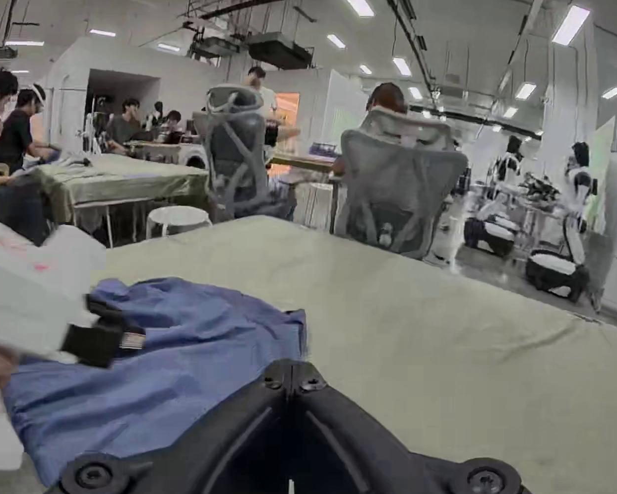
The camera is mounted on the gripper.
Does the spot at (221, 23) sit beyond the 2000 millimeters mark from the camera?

Yes.

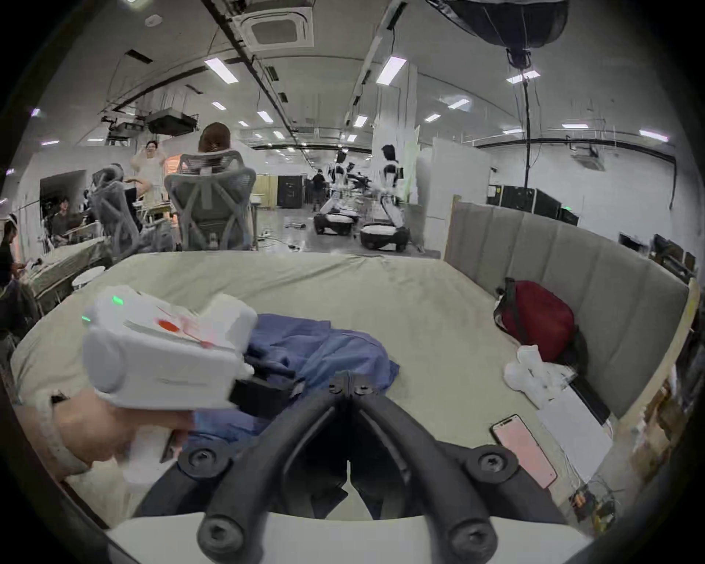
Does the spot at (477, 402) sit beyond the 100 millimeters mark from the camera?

Yes.

